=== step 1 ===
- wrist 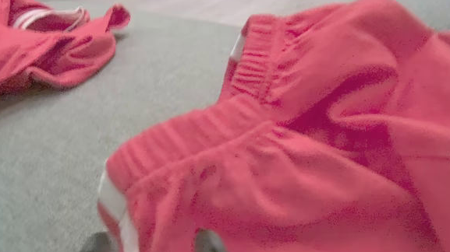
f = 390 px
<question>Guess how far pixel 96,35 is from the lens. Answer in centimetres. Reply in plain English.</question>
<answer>The z-distance from the camera to pixel 96,35 is 32.2 cm.</answer>
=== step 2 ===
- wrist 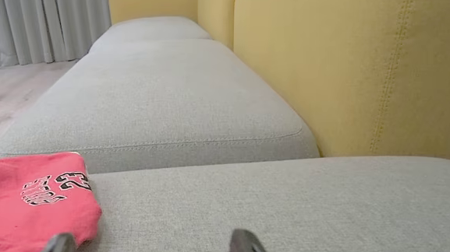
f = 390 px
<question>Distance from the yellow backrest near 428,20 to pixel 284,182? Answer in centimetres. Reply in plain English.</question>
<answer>Taking depth into account, pixel 284,182 and the yellow backrest near 428,20 are 28.8 cm apart.</answer>
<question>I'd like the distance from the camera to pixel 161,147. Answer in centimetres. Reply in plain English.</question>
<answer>Pixel 161,147 has a depth from the camera of 60.6 cm.</answer>
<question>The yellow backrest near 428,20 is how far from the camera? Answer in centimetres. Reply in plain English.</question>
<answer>Measured from the camera, the yellow backrest near 428,20 is 53.8 cm away.</answer>
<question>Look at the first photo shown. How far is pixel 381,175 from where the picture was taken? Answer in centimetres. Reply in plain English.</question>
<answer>Pixel 381,175 lies at roughly 17.3 cm from the camera.</answer>
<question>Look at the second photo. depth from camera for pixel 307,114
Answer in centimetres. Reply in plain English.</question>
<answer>Relative to the camera, pixel 307,114 sits at a depth of 76.3 cm.</answer>
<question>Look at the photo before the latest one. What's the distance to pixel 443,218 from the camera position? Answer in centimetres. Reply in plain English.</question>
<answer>From the lens, pixel 443,218 is about 14.9 cm away.</answer>
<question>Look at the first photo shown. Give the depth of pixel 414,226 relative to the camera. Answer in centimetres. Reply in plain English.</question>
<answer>The range from the camera to pixel 414,226 is 16.0 cm.</answer>
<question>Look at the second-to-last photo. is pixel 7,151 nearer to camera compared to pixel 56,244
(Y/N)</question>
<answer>N</answer>
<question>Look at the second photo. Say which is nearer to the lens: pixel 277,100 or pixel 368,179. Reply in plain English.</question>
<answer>Between pixel 277,100 and pixel 368,179, the one closer to the camera is pixel 368,179.</answer>
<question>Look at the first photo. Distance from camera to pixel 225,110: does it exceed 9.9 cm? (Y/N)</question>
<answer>Y</answer>
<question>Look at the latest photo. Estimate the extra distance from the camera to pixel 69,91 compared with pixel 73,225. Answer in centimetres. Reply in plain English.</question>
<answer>Subtracting the depth of pixel 73,225 from that of pixel 69,91 gives 58.1 cm.</answer>
